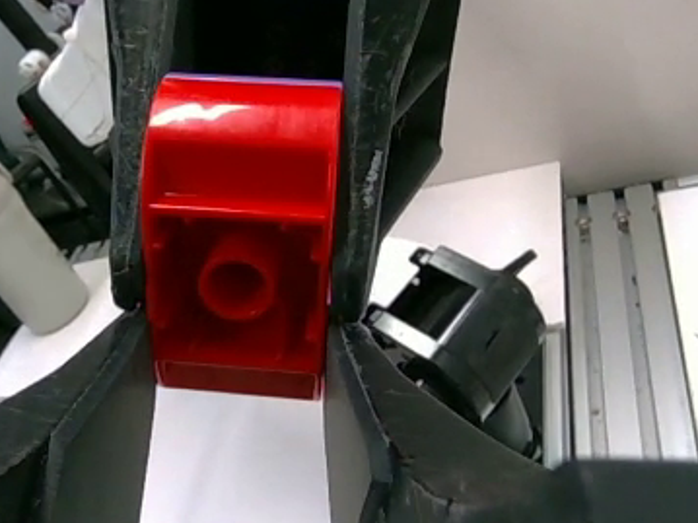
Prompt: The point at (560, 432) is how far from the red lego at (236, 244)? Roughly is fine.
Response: 421 mm

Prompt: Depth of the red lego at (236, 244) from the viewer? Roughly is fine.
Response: 127 mm

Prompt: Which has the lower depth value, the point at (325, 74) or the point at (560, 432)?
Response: The point at (325, 74)

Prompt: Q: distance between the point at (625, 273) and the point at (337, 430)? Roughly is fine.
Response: 522 mm

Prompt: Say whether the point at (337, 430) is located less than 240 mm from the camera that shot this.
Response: Yes

